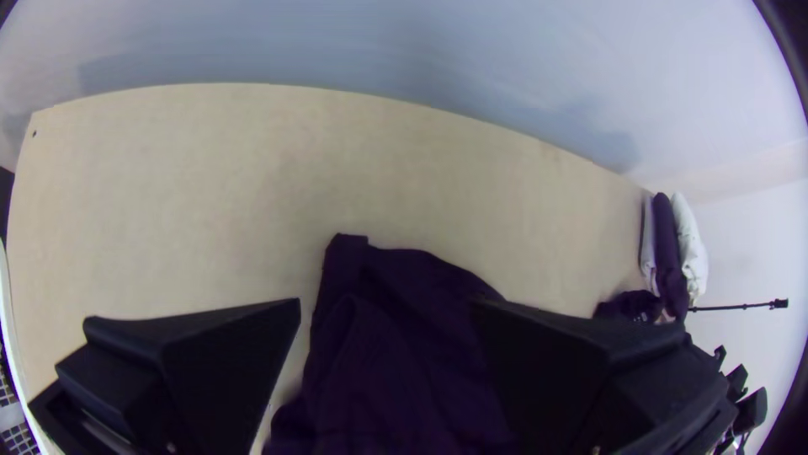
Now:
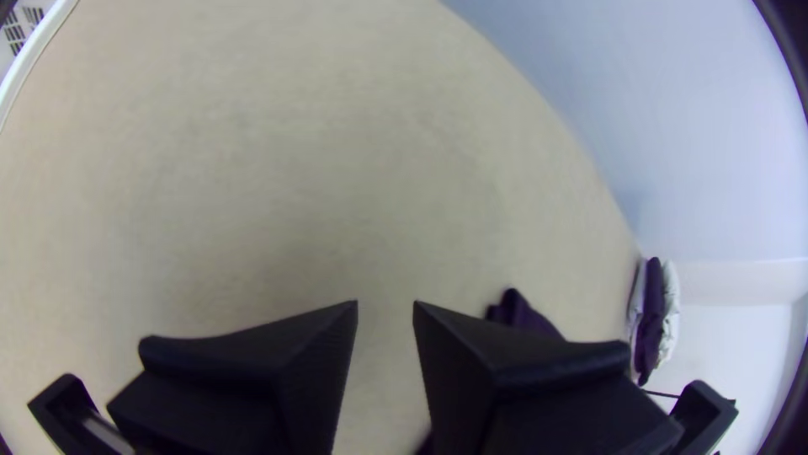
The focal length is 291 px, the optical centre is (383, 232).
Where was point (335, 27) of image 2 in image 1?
[146, 219]
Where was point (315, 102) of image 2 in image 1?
[160, 303]
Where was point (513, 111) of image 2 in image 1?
[368, 168]
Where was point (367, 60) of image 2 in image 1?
[179, 237]
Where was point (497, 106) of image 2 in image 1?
[340, 180]
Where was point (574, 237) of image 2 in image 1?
[515, 256]
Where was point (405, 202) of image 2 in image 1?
hidden
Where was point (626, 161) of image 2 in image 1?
[592, 99]
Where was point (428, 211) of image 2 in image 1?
hidden
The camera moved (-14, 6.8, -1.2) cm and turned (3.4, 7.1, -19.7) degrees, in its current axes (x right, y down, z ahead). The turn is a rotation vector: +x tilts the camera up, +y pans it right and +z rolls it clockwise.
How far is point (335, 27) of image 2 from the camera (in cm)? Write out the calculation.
In image 1: (146, 219)
Lens distortion: too large to triangulate
Depth ≈ 14.5 cm
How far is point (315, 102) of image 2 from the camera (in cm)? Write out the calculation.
In image 1: (160, 303)
Lens distortion: too large to triangulate
Depth ≈ 14.0 cm
